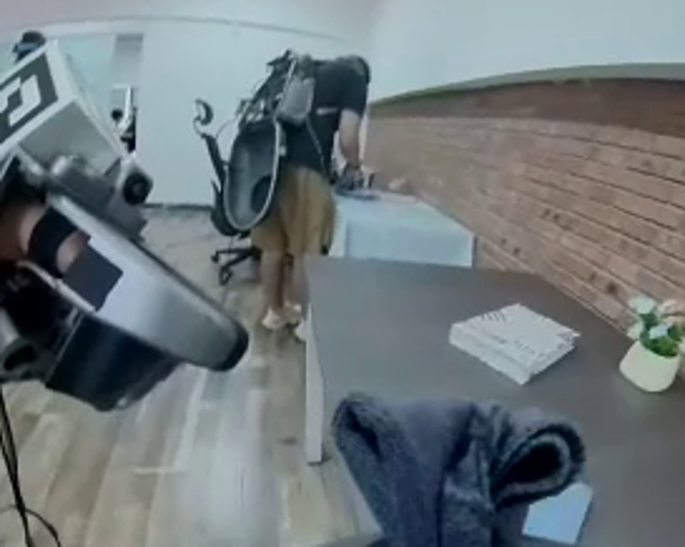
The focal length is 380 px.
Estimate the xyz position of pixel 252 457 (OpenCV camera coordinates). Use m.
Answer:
(-0.358, 0.660, 1.316)

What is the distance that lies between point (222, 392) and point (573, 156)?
1676 millimetres

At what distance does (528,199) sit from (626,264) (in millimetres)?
549

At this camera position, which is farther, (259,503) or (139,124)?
(139,124)

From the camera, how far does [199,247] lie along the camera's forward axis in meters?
3.344

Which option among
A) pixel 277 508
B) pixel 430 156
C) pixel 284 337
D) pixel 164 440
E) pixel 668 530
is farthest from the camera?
pixel 430 156

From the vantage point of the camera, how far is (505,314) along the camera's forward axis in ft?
2.483

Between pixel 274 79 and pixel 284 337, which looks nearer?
pixel 274 79

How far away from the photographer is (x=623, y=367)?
61.9 centimetres

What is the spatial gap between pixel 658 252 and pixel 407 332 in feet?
2.245

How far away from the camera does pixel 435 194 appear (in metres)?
2.231

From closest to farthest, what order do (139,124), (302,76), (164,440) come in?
(164,440) → (302,76) → (139,124)

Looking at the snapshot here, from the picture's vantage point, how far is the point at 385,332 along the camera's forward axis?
0.713 m

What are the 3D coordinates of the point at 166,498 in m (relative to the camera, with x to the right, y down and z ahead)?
(-0.621, 0.705, 1.122)

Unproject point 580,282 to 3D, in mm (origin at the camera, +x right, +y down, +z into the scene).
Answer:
(723, 5, 1015)

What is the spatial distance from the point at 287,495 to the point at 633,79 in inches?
67.01

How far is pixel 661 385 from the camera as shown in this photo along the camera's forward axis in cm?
55.3

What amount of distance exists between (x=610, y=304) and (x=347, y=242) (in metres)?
1.048

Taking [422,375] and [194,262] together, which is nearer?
[422,375]

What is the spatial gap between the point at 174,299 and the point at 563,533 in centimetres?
40.7

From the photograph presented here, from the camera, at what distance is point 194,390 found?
1.654 metres

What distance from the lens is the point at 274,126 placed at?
161.4 cm

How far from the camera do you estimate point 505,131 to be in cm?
151.9
